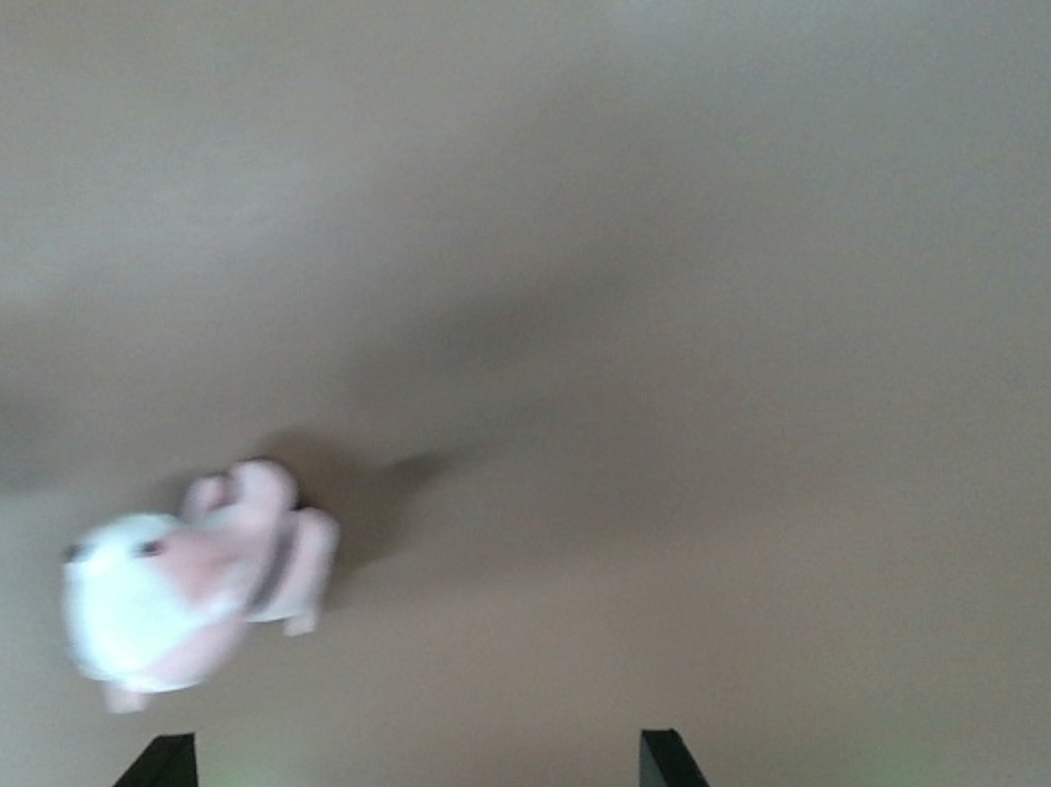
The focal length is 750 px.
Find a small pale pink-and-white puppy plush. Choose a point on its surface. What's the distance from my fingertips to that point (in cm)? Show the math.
Where the fingertips would meet: at (419, 743), depth ≈ 16.4 cm
Small pale pink-and-white puppy plush: at (164, 591), depth ≈ 43.7 cm
Ahead = object depth - fingertip depth = 43.7 - 16.4 = 27.3 cm
Right of the fingertips ≈ -16.7 cm
Down from the fingertips ≈ 1.2 cm
Distance = sqrt(ahead^2 + right^2 + down^2) = sqrt(27.3^2 + (-16.7)^2 + 1.2^2) = 32.0 cm
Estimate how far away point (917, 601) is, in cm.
48.3
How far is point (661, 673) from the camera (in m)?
0.575
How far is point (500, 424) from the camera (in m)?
0.500
